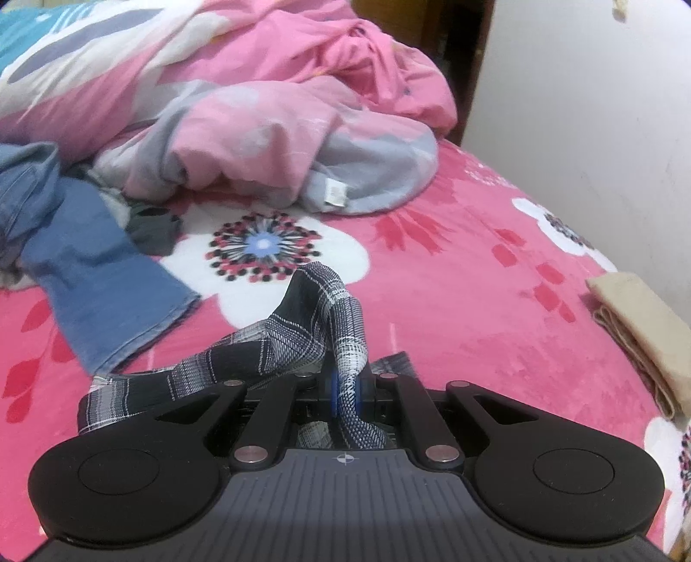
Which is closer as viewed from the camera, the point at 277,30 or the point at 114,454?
the point at 114,454

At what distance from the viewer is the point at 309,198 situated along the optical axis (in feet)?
1.269

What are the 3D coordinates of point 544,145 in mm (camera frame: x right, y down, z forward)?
(919, -647, 1196)

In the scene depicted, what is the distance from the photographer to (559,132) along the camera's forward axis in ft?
3.593

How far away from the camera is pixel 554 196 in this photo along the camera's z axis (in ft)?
3.998

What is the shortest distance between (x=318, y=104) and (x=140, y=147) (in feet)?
0.781

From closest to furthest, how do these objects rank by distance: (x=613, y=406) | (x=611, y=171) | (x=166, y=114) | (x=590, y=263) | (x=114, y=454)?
(x=114, y=454) < (x=613, y=406) < (x=166, y=114) < (x=590, y=263) < (x=611, y=171)

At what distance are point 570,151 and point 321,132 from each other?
1.288 metres

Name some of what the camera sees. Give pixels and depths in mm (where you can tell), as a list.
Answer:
- pink floral bedspread (475,311): 323 mm
- plaid garment (268,346)

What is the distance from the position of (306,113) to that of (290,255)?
0.175 metres

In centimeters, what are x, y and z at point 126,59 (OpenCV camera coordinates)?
(-29.9, -30.5, 28.1)

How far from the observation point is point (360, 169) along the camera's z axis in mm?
424

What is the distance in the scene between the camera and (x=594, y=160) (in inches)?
38.14

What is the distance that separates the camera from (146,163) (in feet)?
1.055

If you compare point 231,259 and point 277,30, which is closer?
point 231,259

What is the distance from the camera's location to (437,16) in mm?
1753

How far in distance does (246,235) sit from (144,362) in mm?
191

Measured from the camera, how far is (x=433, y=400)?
87 mm
